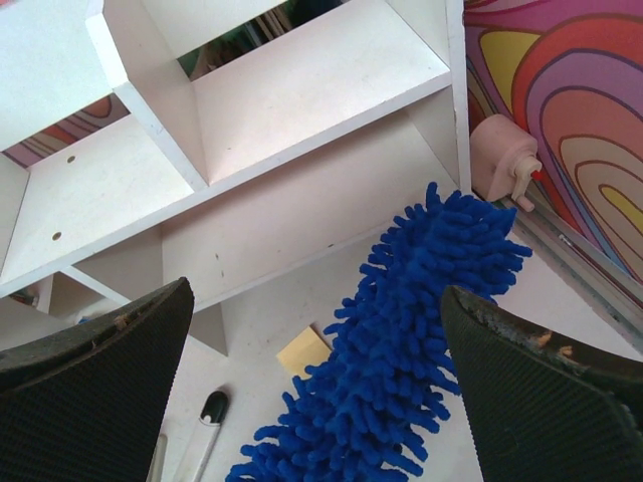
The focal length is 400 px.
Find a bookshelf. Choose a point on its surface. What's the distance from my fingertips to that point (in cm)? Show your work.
Where the fingertips would meet: at (316, 291), depth ≈ 14.9 cm
Bookshelf: at (239, 173), depth ≈ 28.0 cm
Ahead = object depth - fingertip depth = 28.0 - 14.9 = 13.1 cm
Right of the fingertips ≈ -5.5 cm
Down from the fingertips ≈ -6.8 cm
Total distance = sqrt(ahead^2 + right^2 + down^2) = sqrt(13.1^2 + (-5.5)^2 + (-6.8)^2) = 15.8 cm
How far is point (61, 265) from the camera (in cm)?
30.1
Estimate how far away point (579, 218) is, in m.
0.460
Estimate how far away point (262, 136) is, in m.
0.290
